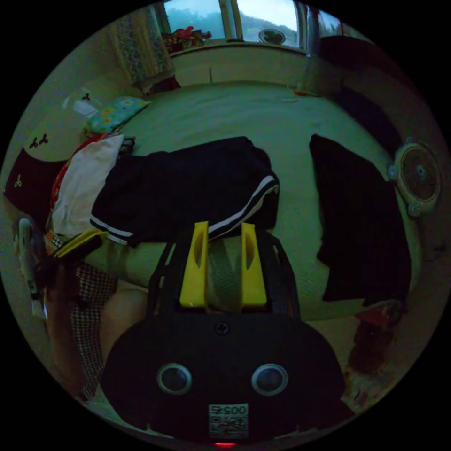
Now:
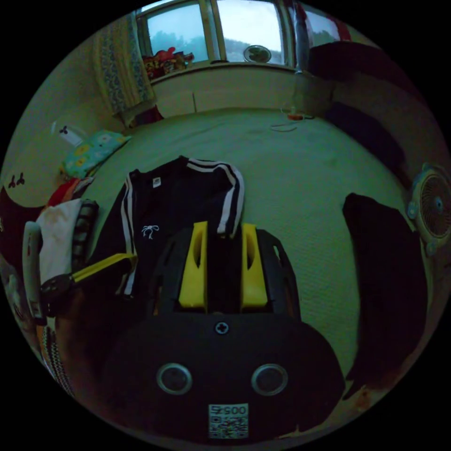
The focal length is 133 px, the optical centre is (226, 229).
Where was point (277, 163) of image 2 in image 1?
[270, 120]
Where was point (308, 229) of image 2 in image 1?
[281, 151]
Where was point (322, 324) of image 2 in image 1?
[285, 196]
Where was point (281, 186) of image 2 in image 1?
[268, 131]
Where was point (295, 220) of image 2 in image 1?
[272, 146]
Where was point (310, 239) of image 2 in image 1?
[281, 155]
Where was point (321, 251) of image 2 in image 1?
[287, 161]
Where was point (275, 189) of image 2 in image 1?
[263, 132]
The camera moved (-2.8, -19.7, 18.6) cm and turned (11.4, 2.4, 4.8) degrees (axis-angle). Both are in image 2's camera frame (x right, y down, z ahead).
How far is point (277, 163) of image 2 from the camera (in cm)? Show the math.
In image 1: (270, 120)
Lens distortion: too large to triangulate
Estimated depth ≈ 39.4 cm
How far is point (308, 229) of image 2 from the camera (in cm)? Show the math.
In image 1: (281, 151)
Lens distortion: too large to triangulate
Estimated depth ≈ 25.3 cm
